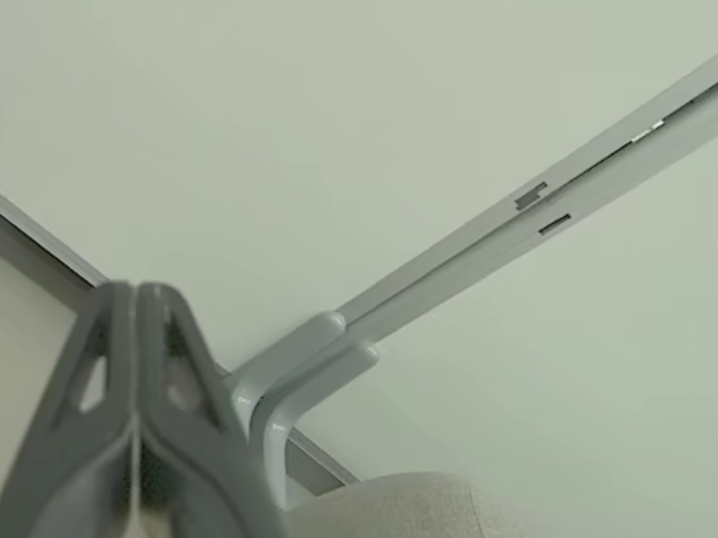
Q1. Along the viewing direction, how far away is the surface at (642, 273)?
A1. It's 101.9 centimeters away.

Q2. Along the viewing direction, how far away is the surface at (521, 462)?
A2. It's 118.9 centimeters away.

Q3. Along the viewing direction, how far away is the surface at (531, 239)?
A3. It's 96.7 centimeters away.

